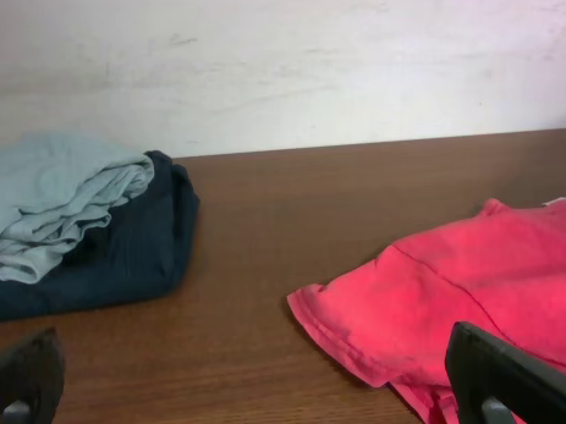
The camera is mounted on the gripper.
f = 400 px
Suppose two grippers wait at opposite side edges of the image. Which one, left or right, has the shorter reach to the T-shirt near (529, 271)?
Right.
Suppose you trimmed away the left half of the picture. Would most of the grey garment near (16, 208) remain?
No.
